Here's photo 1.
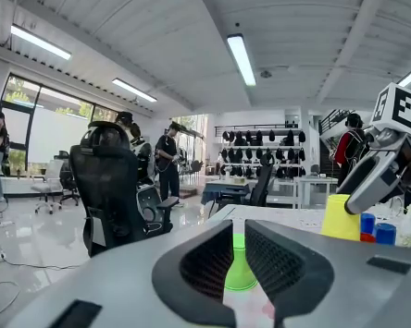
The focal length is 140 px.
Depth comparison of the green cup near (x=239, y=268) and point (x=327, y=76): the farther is point (x=327, y=76).
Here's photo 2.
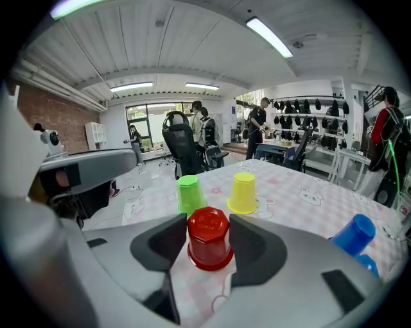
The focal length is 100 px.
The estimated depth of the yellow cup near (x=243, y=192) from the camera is 0.2 m.
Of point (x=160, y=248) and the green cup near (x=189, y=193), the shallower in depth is point (x=160, y=248).
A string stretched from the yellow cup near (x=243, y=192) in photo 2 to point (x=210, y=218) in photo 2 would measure 0.1 m.
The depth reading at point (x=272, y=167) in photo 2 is 0.4 m.
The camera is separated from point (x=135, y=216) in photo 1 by 0.7 m.
